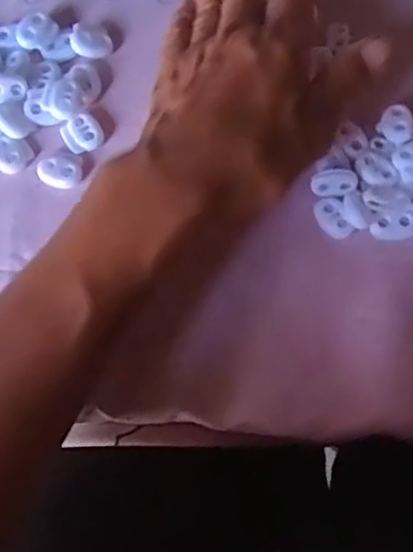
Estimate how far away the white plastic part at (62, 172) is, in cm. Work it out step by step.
Endpoints: (36, 171), (82, 171)
Actual span ≈ 2.3 cm
Span in the image = 82 - 36 = 46 px
Focal length ≈ 680 px
Depth = focal length × actual span / span in the image = 680 × 2.3 / 46 = 34.0 cm
